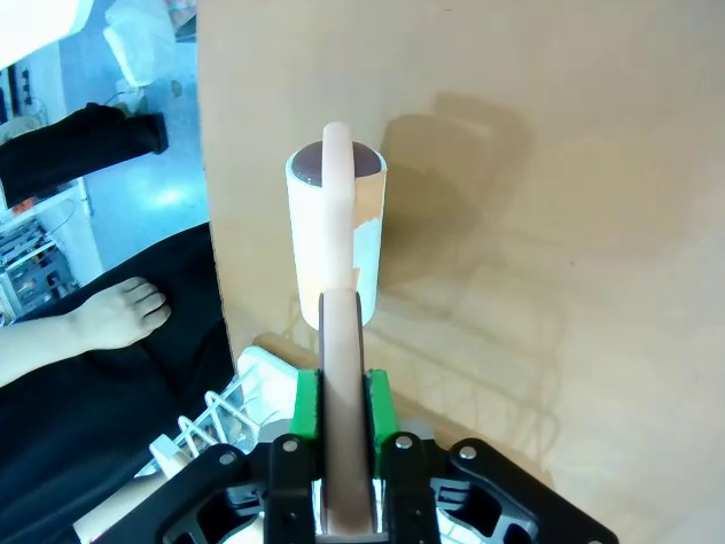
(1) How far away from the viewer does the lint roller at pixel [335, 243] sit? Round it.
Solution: 16cm
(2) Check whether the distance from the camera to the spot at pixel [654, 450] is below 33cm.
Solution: yes
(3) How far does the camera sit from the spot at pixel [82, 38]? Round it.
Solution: 176cm
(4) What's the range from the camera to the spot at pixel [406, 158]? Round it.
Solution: 22cm
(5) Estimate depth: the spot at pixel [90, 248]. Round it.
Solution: 293cm
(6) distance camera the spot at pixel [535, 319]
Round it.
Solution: 22cm
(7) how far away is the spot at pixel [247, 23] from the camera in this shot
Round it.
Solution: 23cm
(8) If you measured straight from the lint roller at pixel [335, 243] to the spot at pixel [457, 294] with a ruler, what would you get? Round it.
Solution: 11cm
